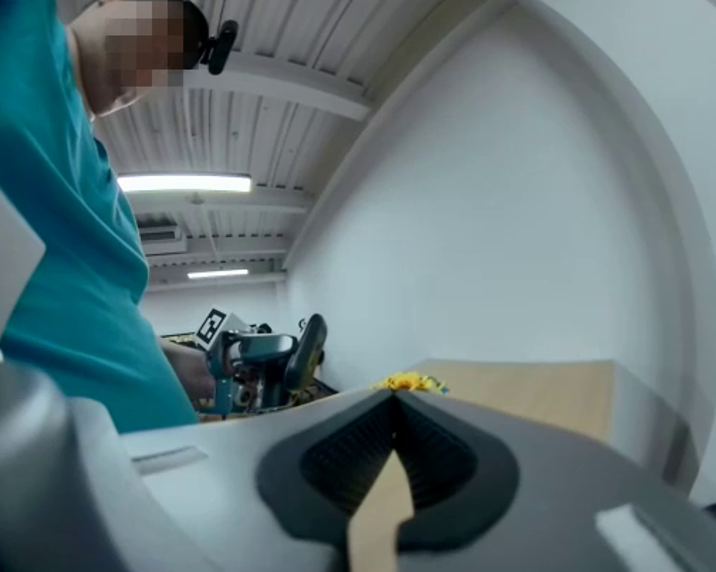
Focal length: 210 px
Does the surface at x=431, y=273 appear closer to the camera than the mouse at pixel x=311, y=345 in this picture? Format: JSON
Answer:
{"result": false}
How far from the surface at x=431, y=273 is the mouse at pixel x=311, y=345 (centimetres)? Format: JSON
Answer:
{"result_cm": 113.0}
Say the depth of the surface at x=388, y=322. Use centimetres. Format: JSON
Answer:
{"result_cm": 169.6}
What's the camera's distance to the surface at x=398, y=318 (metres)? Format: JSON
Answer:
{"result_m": 1.578}
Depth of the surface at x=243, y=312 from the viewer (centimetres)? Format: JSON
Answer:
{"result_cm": 506.1}
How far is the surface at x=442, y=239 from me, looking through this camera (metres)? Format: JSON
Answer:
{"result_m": 1.157}
